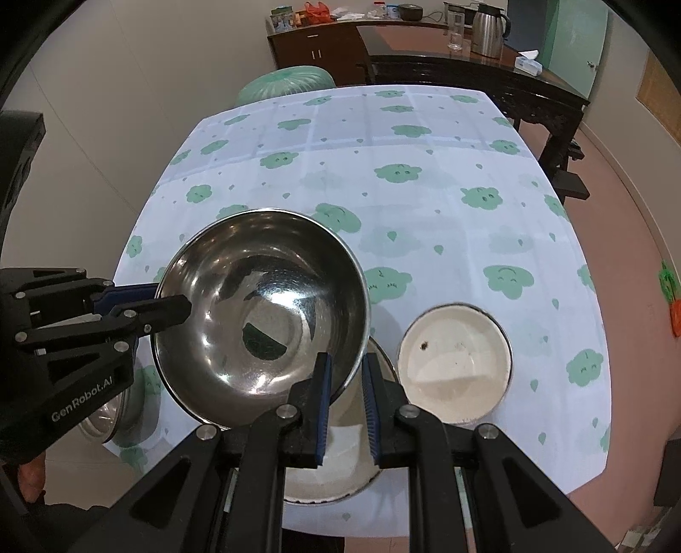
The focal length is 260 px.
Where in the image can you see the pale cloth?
column 447, row 238
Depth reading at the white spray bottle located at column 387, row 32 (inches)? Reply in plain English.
I don't see a white spray bottle.
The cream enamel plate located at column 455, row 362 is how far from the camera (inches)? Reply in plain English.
Somewhere near 9.3 in.
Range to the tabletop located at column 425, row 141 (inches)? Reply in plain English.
About 14.5 in from the camera.
